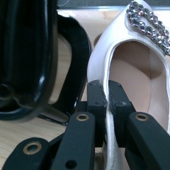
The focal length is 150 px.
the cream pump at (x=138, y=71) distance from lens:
16.6 cm.
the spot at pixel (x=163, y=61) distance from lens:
14.4 cm.
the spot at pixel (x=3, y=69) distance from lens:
14.3 cm.
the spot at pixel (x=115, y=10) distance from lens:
32.5 cm.
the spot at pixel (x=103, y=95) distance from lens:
9.2 cm.
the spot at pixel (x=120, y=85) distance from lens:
11.0 cm.
